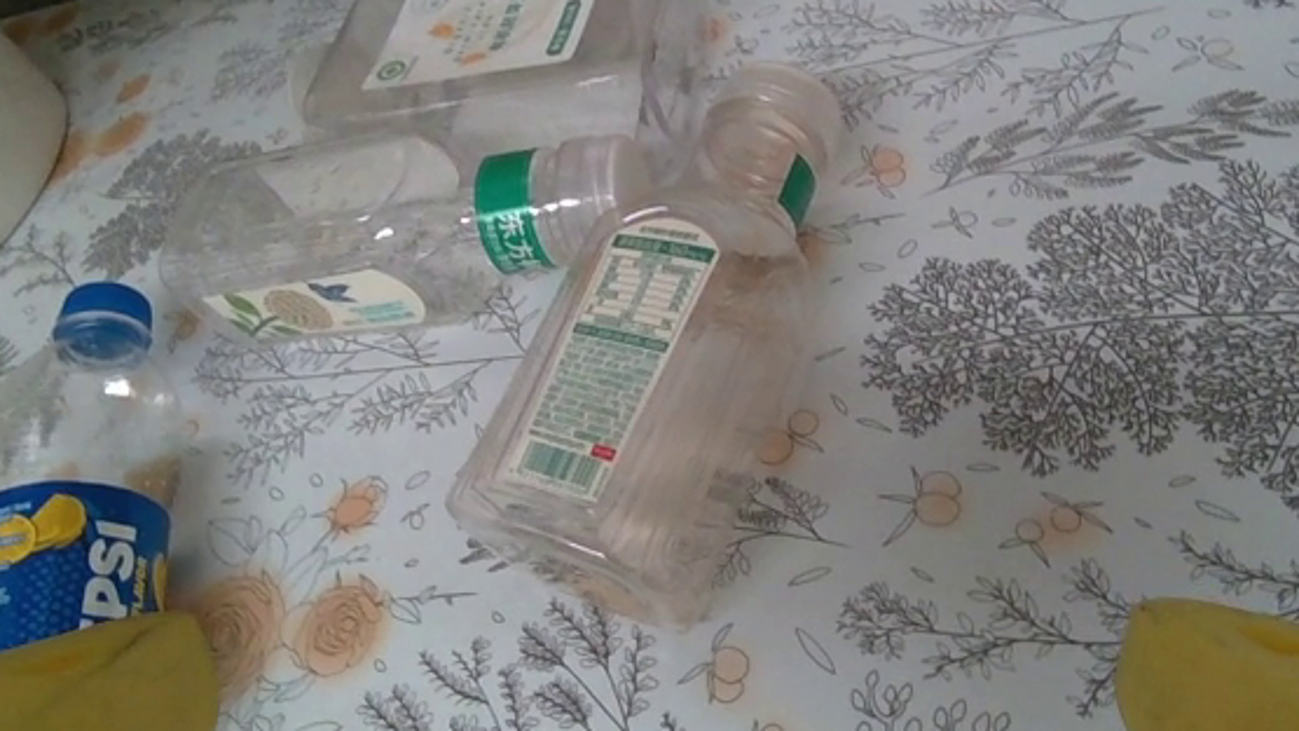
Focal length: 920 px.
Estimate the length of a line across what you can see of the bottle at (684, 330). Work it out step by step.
True span ~ 6.6 cm
Edges: (571, 276), (790, 382)
Span in pixels = sqrt((790 - 571)**2 + (382 - 276)**2) = 243 px
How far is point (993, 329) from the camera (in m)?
0.257
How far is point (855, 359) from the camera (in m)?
0.266
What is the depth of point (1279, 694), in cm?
7.1
